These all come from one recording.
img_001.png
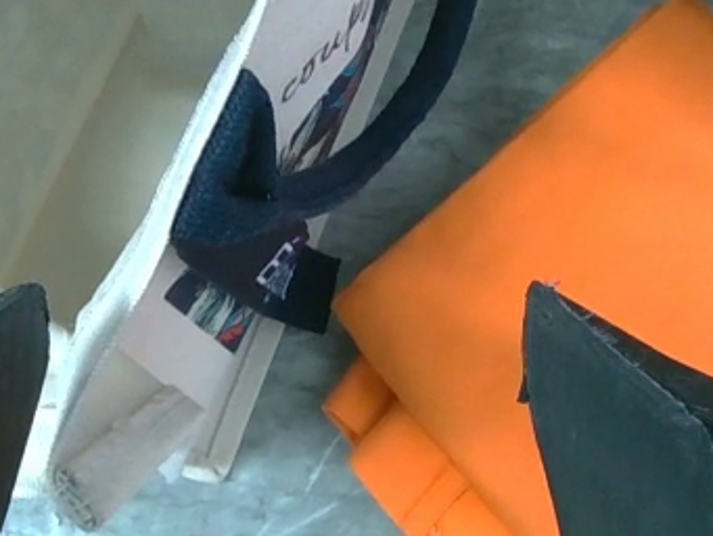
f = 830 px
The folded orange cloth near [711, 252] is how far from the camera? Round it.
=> 38 cm
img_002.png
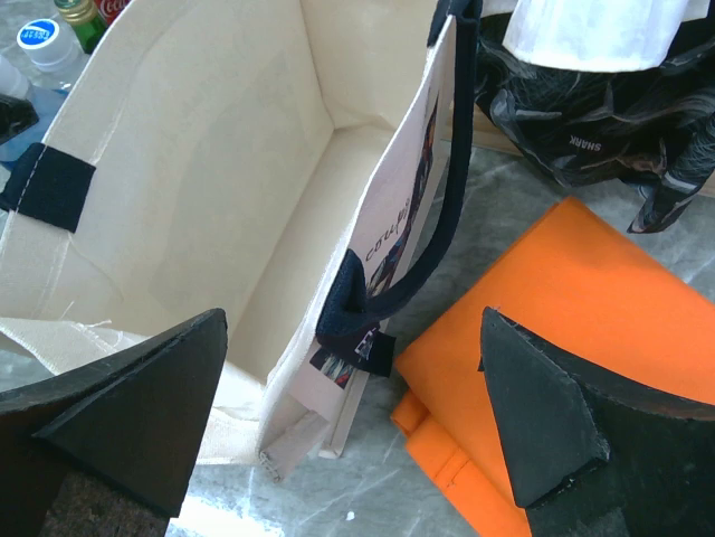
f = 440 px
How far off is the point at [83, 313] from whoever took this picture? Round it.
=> 22 cm
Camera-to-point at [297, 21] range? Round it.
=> 37 cm
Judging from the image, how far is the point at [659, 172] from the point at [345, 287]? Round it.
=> 35 cm
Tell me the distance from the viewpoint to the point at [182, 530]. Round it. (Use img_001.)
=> 38 cm
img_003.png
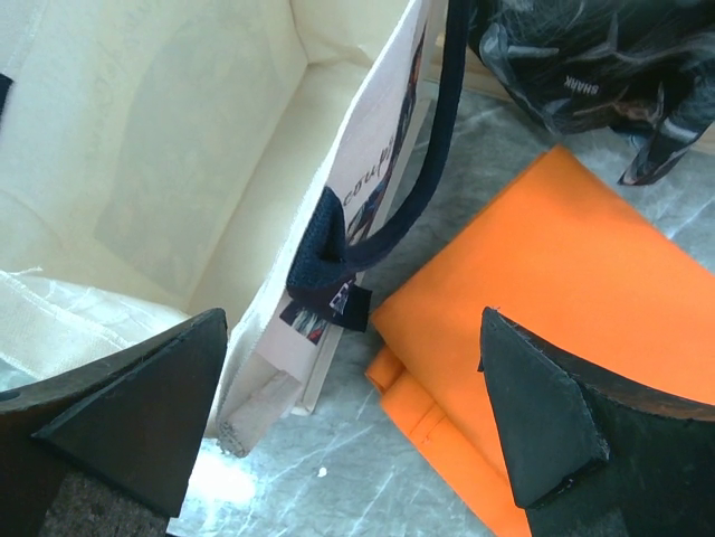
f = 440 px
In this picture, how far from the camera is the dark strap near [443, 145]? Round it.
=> 26 cm
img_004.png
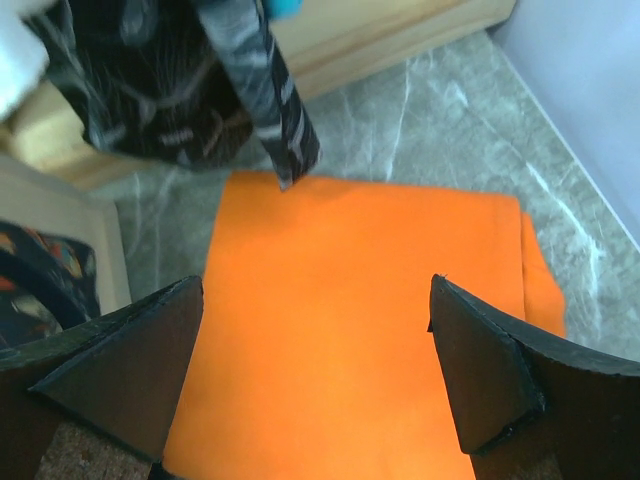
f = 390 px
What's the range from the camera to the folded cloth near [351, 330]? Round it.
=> 30 cm
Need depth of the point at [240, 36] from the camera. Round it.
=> 18 cm
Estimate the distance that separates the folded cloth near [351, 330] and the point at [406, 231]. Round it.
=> 9 cm
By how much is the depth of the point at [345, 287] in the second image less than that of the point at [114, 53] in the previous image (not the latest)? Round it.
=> 6 cm
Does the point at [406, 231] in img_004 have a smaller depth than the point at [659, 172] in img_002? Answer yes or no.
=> yes
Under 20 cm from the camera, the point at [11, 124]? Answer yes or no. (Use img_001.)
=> no
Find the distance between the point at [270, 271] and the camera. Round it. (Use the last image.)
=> 32 cm
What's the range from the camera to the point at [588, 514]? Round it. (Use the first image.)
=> 11 cm
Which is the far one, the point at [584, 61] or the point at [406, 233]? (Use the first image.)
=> the point at [584, 61]
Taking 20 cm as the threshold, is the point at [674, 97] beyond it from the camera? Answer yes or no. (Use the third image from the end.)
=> yes
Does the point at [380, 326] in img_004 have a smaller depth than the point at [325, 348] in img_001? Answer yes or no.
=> yes
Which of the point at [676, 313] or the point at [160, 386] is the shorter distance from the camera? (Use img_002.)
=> the point at [160, 386]
